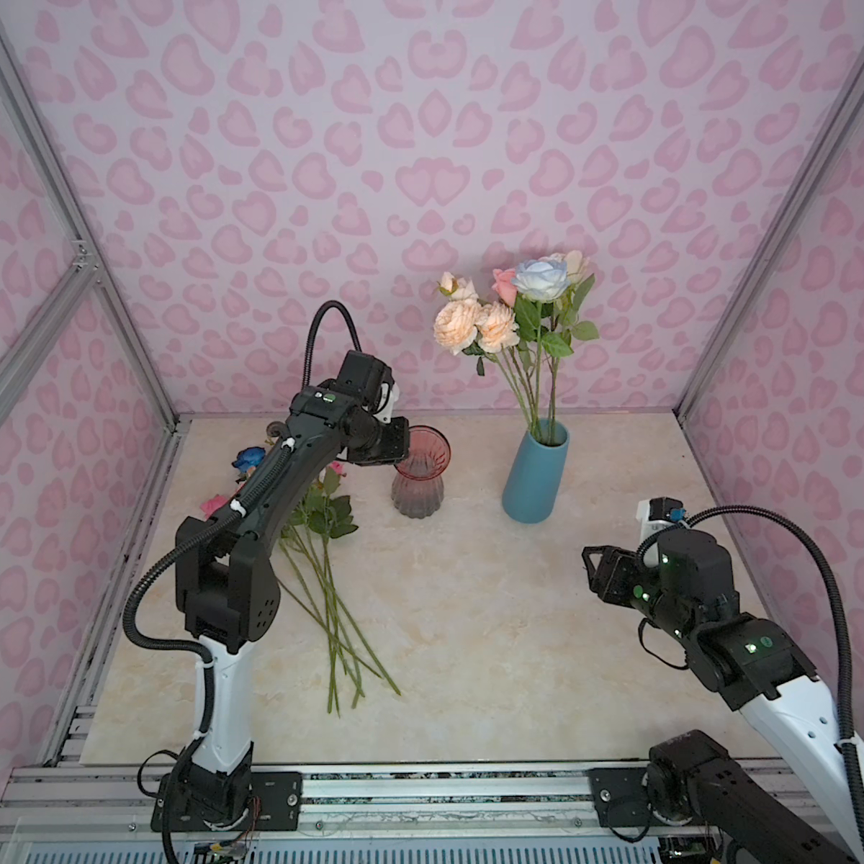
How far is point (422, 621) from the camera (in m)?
0.92
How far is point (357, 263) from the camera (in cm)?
99.7
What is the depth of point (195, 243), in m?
0.96
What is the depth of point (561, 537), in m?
1.04
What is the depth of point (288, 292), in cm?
103.9
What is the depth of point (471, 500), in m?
1.09
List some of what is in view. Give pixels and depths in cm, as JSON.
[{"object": "pale blue rose stem", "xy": [541, 281], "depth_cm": 73.2}, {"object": "teal ceramic vase", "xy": [530, 495], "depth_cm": 103.4}]
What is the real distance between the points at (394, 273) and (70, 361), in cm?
59.4
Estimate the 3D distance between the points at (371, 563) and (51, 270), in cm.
72.5
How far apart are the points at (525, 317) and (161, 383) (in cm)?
82.2
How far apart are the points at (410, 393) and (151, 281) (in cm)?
56.4
